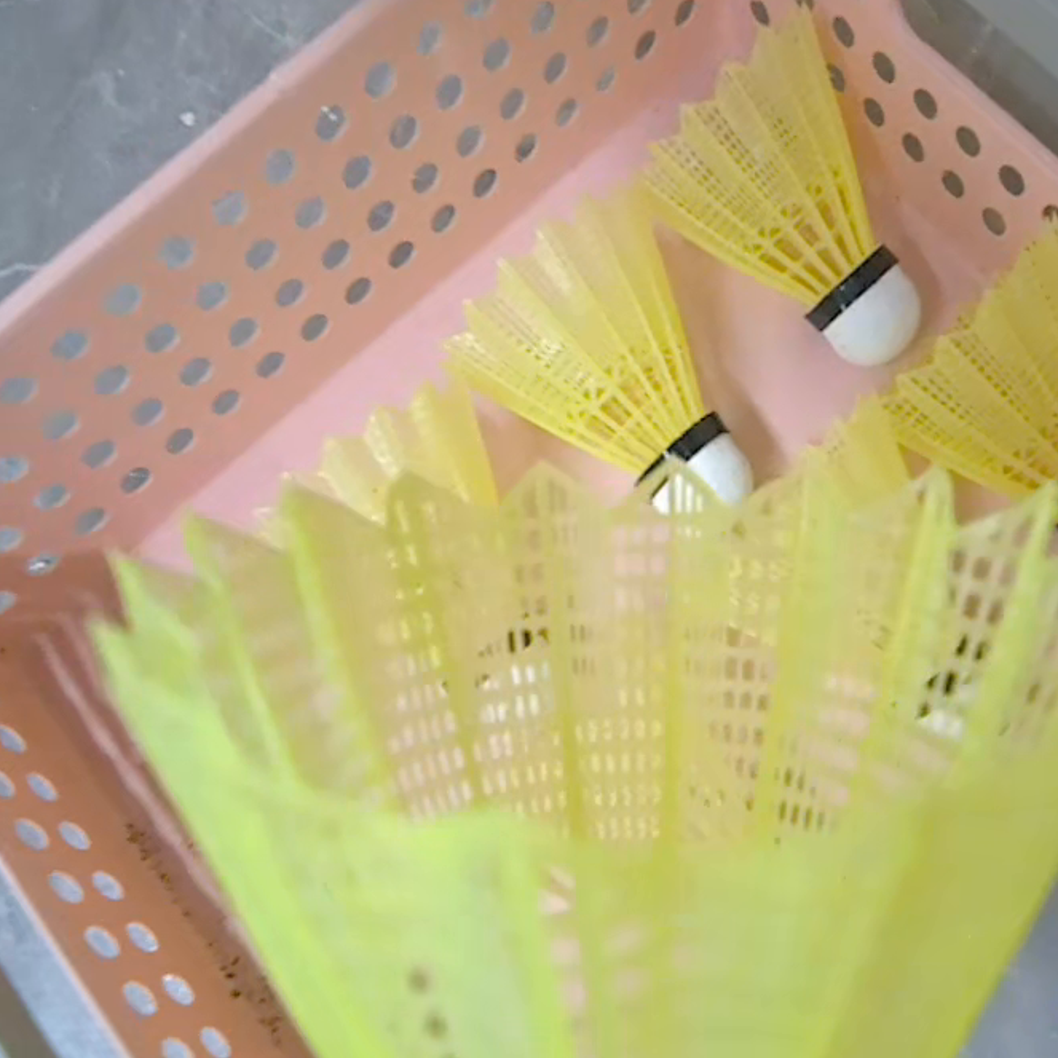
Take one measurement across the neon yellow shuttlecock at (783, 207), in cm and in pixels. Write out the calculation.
Physical size ≈ 4.3 cm
Opposite edges: (694, 242), (858, 179)
Size in pixels = √((858 - 694)² + (242 - 179)²) = 176 px
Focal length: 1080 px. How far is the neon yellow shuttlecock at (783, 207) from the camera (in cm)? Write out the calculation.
Depth = focal length · physical size / size in pixels = 1080 · 4.3 / 176 = 26.4 cm
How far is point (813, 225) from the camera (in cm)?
27.6
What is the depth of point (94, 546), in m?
0.29
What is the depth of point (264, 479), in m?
0.30
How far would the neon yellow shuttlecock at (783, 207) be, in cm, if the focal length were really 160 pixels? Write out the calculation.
Depth = focal length · physical size / size in pixels = 160 · 4.3 / 176 = 3.9 cm
